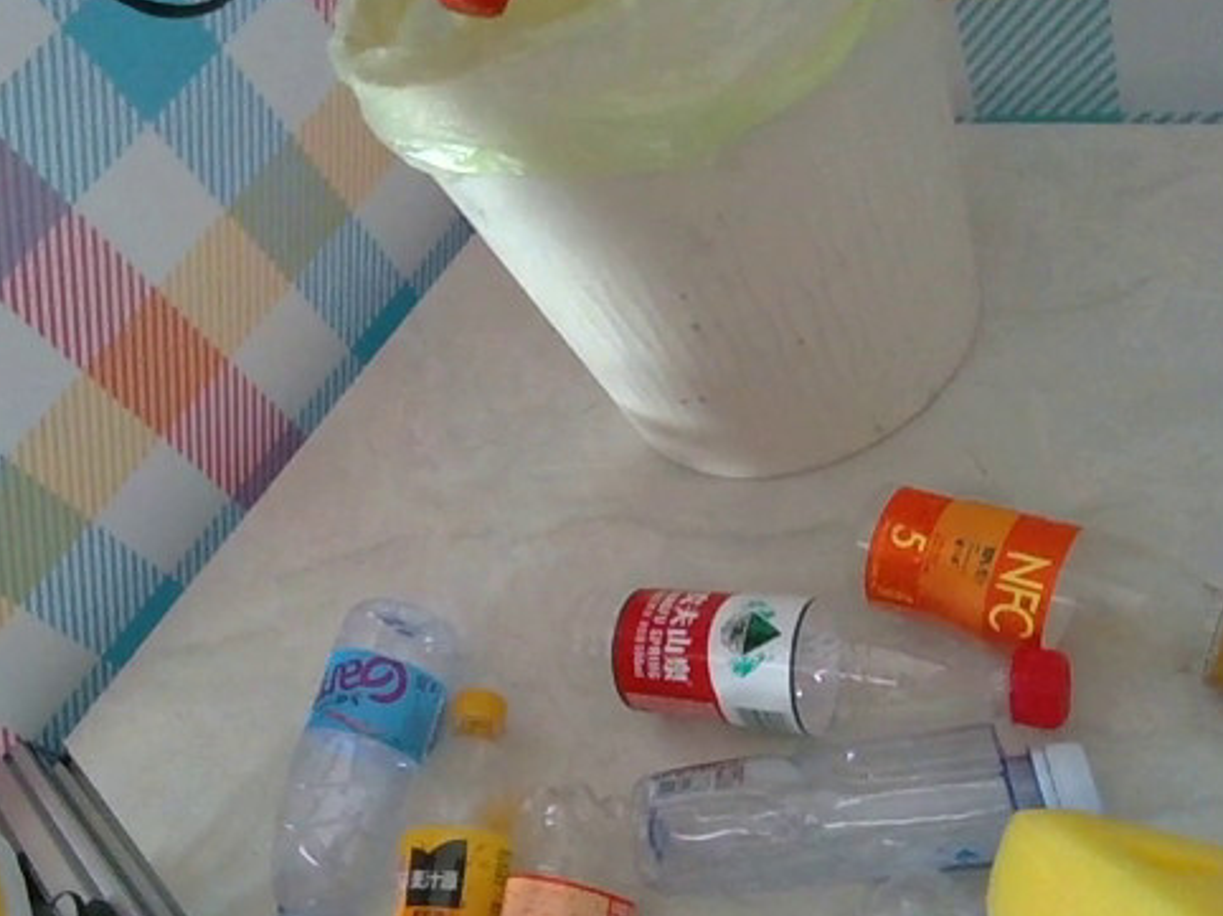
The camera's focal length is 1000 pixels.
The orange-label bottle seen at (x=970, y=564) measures 5.2 centimeters across.
